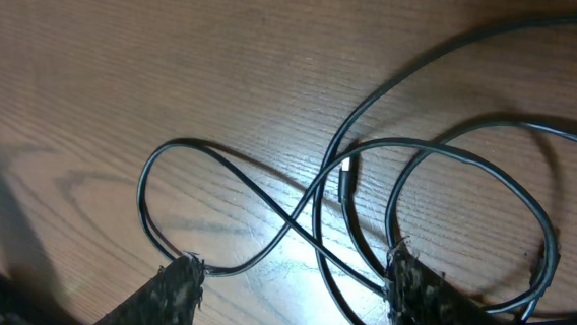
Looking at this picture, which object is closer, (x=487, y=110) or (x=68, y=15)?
(x=487, y=110)

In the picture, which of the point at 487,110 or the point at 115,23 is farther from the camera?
the point at 115,23

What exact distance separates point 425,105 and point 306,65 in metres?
0.074

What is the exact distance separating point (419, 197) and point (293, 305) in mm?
125

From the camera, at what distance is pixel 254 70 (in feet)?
0.719

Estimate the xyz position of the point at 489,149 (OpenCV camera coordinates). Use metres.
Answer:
(0.110, -0.007, 0.180)

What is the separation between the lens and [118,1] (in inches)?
9.70

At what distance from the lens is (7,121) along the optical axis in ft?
1.062

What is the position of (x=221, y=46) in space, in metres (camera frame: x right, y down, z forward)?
(-0.045, -0.079, 0.224)

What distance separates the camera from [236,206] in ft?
0.811

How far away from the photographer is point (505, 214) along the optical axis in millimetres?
184

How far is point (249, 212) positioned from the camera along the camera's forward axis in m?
0.244

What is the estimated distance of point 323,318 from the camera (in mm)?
241

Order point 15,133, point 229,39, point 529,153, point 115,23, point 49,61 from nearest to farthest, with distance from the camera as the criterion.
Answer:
point 529,153 < point 229,39 < point 115,23 < point 49,61 < point 15,133

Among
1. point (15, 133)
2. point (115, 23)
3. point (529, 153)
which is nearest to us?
point (529, 153)

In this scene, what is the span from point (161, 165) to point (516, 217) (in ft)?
0.807

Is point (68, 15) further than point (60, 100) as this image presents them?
No

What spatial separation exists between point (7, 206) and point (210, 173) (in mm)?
275

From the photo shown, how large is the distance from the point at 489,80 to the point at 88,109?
0.297 m

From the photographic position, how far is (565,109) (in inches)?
6.47

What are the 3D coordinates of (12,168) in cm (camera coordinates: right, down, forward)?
(-28.7, 0.6, 33.8)

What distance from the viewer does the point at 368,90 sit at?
0.196 m

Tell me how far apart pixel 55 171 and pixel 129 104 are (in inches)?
4.85
